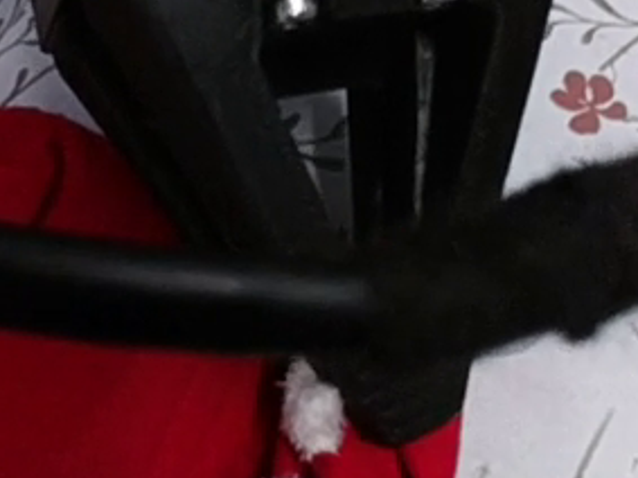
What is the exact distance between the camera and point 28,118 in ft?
0.459

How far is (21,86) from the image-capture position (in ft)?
0.532

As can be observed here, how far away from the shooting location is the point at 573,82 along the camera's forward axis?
0.167 metres

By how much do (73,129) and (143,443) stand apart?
6.3 cm

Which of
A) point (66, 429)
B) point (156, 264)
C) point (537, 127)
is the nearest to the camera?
point (156, 264)

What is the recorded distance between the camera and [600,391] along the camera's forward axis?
0.130 metres

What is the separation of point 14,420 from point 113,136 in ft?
0.152

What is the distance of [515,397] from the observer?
0.130m

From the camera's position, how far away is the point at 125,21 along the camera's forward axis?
82 mm

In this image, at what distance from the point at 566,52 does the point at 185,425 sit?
12.1 centimetres

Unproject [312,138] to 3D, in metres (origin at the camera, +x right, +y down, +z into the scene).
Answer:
(-0.001, -0.020, 0.156)

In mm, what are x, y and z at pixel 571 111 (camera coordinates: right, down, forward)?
(56, -28, 162)

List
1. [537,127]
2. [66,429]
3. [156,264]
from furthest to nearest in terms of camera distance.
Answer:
[537,127] > [66,429] > [156,264]

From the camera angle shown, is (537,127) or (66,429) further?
(537,127)

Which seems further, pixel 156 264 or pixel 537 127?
pixel 537 127

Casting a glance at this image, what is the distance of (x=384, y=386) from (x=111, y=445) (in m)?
0.041

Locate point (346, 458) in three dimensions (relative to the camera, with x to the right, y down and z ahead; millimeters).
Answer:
(4, 31, 106)

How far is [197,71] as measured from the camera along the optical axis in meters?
0.083

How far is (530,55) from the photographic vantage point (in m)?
0.105

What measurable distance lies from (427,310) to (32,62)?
0.142 m

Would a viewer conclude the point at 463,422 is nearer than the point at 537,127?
Yes

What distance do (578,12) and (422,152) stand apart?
94mm

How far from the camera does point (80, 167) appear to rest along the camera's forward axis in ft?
0.447
